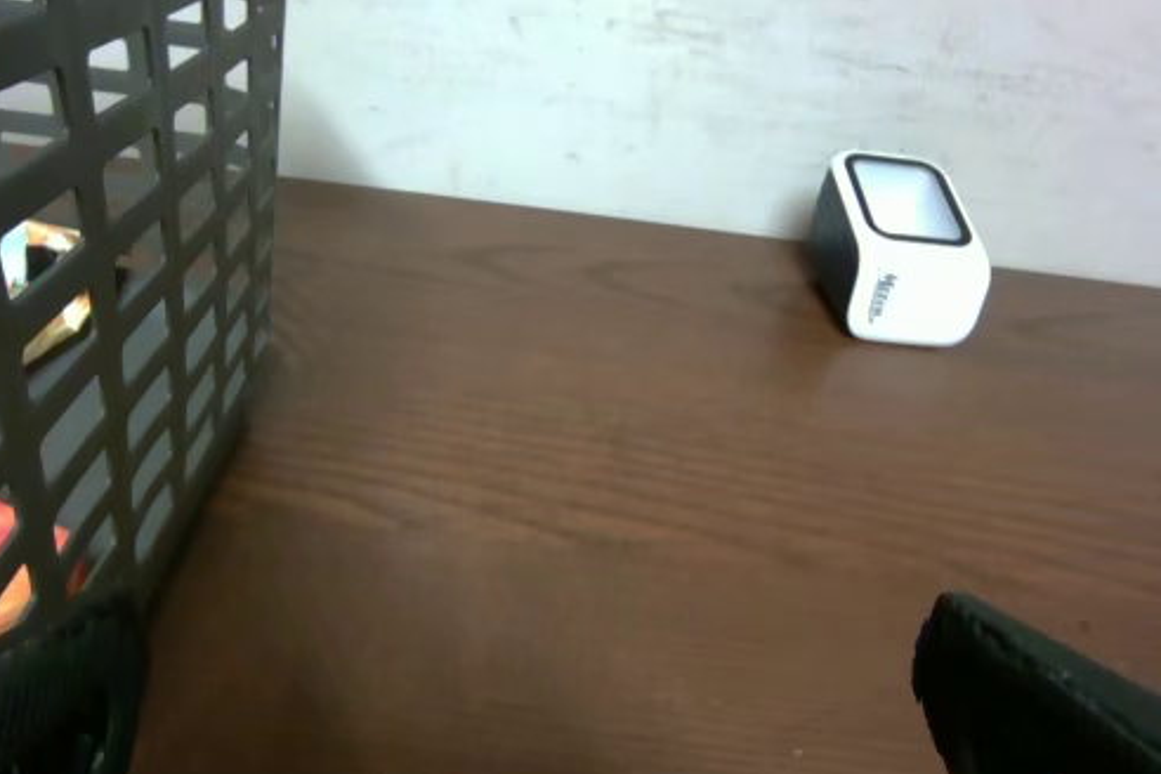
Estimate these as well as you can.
> need width of the scanner at column 904, row 248
[millimeters] Leave out the unit.
123
